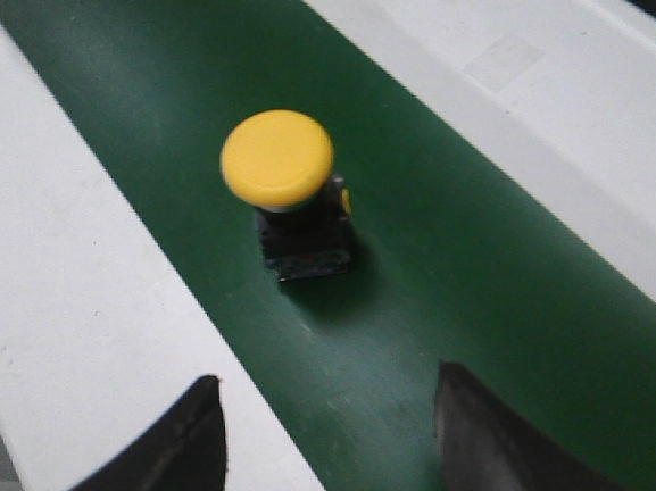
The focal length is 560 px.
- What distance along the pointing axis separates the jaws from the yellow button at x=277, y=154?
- 93 millimeters
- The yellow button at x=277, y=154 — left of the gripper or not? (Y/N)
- Y
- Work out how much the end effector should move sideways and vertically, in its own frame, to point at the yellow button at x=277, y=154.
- 19 millimeters left, 38 millimeters up
